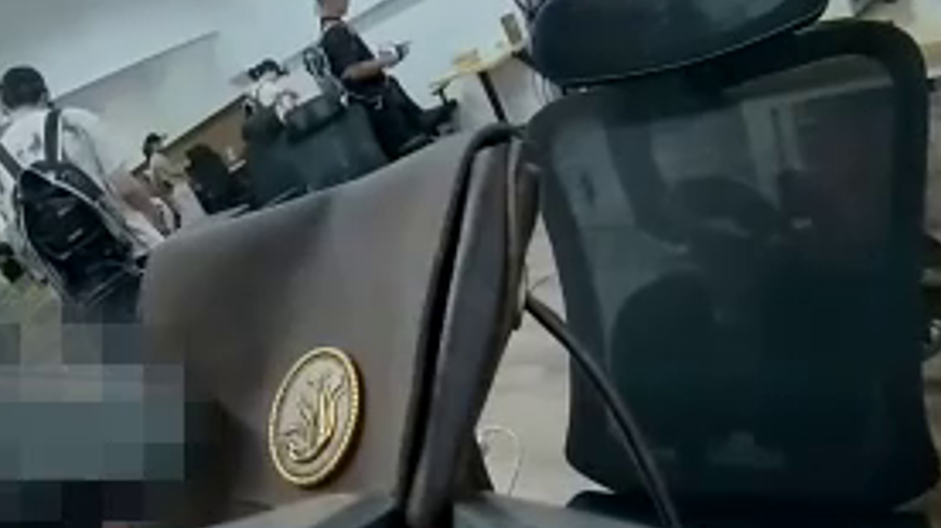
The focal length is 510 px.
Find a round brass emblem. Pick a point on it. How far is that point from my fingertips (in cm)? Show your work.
Where the fingertips would meet: pixel (394, 487), depth ≈ 10.7 cm
Round brass emblem: pixel (315, 407), depth ≈ 12.2 cm
Ahead = object depth − fingertip depth = 12.2 − 10.7 = 1.5 cm
Right of the fingertips ≈ -2.0 cm
Down from the fingertips ≈ -1.3 cm
Total distance = √(ahead² + right² + down²) = √(1.5² + (-2.0)² + (-1.3)²) = 2.8 cm
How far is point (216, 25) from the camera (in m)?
4.83
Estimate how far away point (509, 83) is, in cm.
345.0
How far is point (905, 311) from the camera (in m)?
0.43
